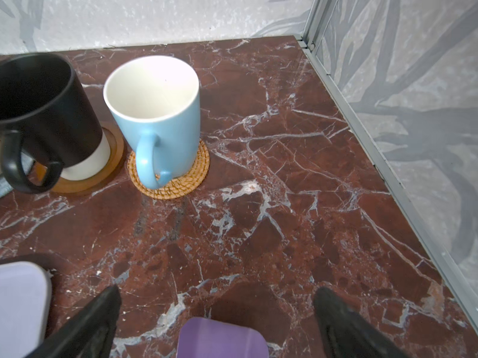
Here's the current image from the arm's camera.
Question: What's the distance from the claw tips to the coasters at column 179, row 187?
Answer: About 16.7 cm.

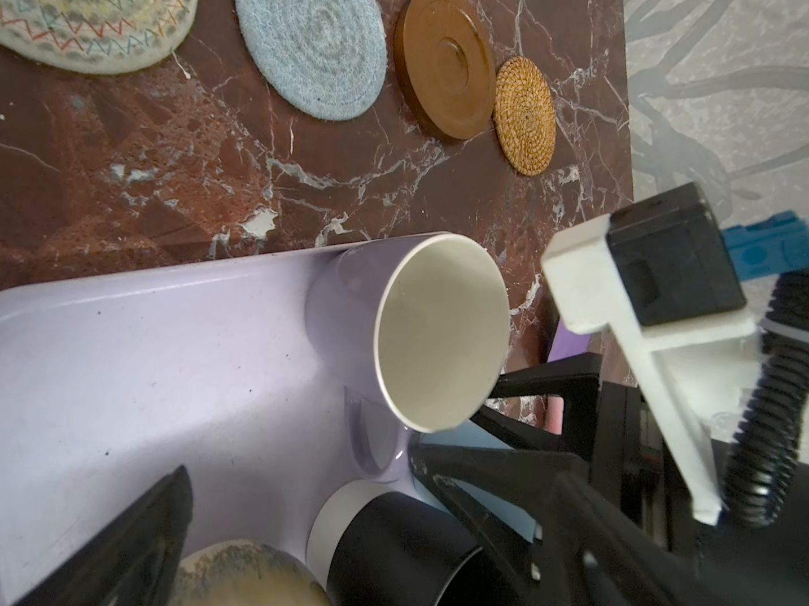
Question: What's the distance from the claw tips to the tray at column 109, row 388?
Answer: About 14.2 cm.

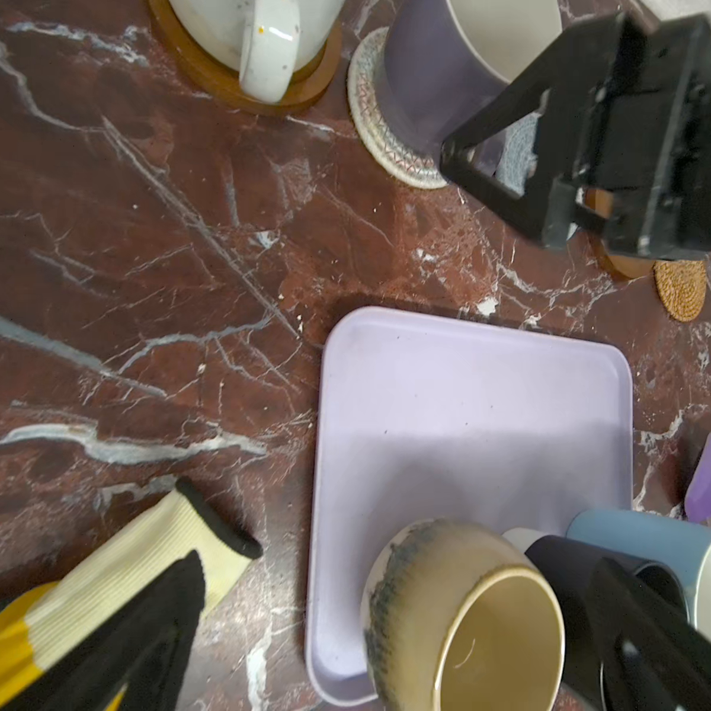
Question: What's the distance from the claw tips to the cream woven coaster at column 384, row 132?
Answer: About 26.1 cm.

